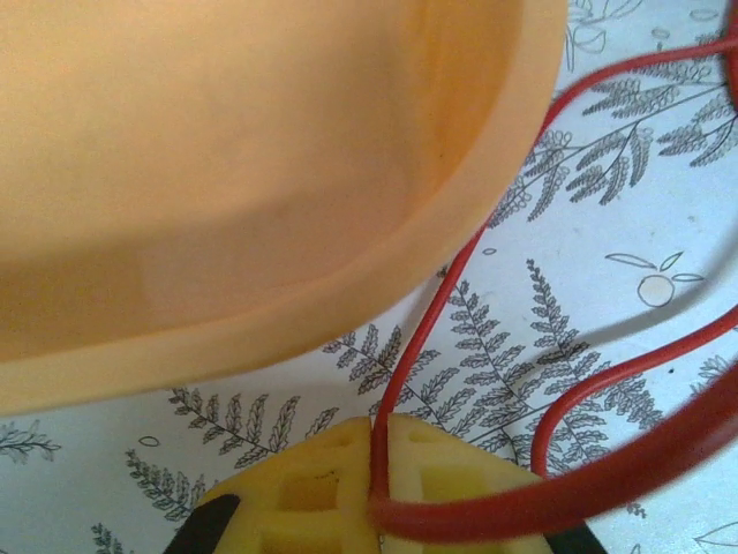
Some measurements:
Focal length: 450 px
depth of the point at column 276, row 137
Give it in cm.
Roughly 12.2 cm
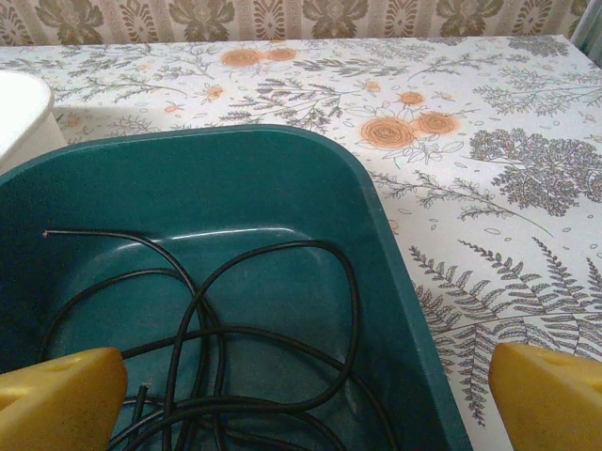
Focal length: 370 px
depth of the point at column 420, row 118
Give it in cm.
Roughly 29.1 cm
